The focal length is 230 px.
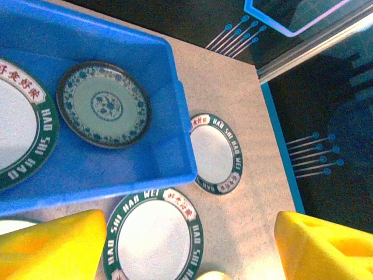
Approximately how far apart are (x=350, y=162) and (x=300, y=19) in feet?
1.318

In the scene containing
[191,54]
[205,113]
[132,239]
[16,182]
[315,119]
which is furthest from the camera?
[315,119]

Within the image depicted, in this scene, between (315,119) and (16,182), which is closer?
(16,182)

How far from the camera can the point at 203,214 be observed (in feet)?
1.463

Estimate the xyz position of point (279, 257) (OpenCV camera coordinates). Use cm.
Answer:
(22.5, 28.5, 54.7)

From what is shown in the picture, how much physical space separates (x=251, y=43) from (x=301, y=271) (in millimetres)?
662

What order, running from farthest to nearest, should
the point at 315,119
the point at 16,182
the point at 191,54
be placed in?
1. the point at 315,119
2. the point at 191,54
3. the point at 16,182

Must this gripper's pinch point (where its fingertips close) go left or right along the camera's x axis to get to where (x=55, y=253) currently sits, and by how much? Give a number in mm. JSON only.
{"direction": "left", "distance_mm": 37}

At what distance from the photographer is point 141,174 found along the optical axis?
15.08 inches

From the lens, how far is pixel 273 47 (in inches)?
26.41

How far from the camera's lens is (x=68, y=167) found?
0.318 meters

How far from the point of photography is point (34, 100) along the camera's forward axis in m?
0.306

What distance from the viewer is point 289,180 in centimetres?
69.3

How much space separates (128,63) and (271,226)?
1.638ft

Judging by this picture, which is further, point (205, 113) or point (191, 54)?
point (191, 54)

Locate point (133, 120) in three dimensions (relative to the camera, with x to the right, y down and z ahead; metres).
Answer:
(-0.090, -0.032, 0.390)

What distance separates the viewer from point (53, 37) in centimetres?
31.1

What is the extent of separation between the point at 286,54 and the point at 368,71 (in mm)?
224

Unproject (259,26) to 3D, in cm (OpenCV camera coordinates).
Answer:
(18.4, -28.7, 57.1)

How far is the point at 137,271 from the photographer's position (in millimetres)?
333

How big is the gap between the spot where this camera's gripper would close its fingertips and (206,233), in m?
0.376

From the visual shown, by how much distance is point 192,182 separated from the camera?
45.5 cm

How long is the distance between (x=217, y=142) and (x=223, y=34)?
0.280 metres

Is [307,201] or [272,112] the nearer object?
[307,201]

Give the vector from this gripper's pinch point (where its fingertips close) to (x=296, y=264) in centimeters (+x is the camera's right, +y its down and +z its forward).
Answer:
(3.6, 0.8, -1.7)

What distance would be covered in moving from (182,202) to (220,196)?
0.376 ft

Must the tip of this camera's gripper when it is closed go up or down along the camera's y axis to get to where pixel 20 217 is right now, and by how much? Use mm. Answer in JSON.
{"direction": "down", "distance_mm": 61}
